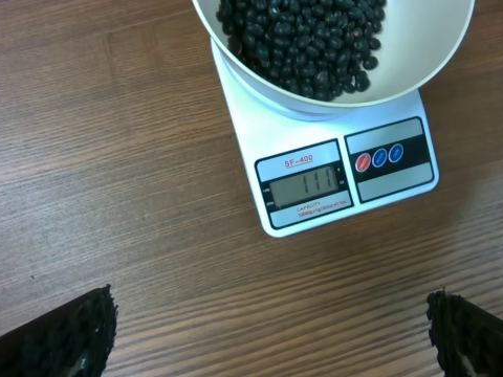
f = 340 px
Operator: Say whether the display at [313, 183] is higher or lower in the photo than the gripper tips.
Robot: Higher
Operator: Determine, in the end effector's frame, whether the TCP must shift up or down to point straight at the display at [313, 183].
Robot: Down
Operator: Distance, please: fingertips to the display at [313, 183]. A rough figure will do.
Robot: About 17 cm
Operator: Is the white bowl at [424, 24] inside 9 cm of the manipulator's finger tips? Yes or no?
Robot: No
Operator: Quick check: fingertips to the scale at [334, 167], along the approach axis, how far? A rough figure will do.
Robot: About 18 cm
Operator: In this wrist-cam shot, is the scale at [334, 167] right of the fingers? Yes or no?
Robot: Yes
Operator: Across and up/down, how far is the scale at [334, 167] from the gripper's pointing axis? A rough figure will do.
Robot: 4 cm to the right, then 3 cm down
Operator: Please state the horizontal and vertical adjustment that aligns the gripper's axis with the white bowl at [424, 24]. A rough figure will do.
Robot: 10 cm to the right, then 7 cm up
